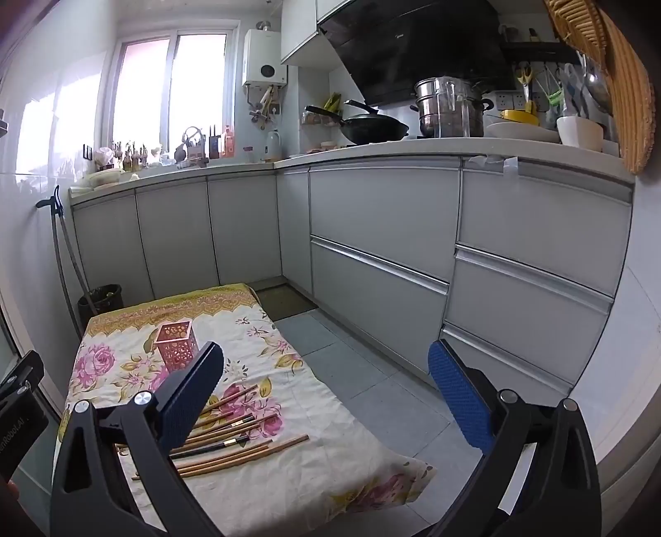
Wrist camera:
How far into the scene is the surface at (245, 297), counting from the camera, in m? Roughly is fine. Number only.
0.79
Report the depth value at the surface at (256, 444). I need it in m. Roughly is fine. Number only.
0.31
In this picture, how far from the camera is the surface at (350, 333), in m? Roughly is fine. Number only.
1.14
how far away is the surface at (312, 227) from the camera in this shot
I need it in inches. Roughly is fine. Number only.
46
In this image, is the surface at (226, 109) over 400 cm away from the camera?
Nope.
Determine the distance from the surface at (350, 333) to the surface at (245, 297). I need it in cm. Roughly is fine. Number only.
55
